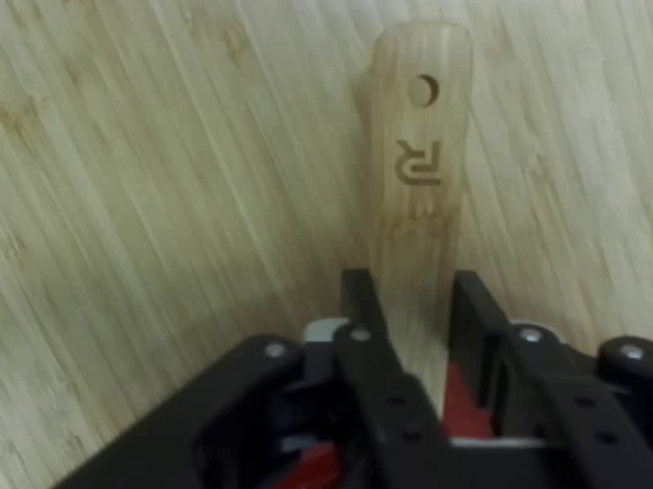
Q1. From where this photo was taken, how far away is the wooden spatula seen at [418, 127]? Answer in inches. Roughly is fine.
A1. 6 inches

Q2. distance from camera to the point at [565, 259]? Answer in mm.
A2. 193 millimetres

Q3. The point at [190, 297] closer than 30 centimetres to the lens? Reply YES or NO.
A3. YES

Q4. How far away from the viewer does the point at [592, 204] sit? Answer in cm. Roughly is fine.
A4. 19 centimetres

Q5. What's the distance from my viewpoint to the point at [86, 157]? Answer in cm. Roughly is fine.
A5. 19 centimetres

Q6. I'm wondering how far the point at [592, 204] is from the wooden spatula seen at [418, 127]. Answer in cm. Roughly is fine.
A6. 8 centimetres

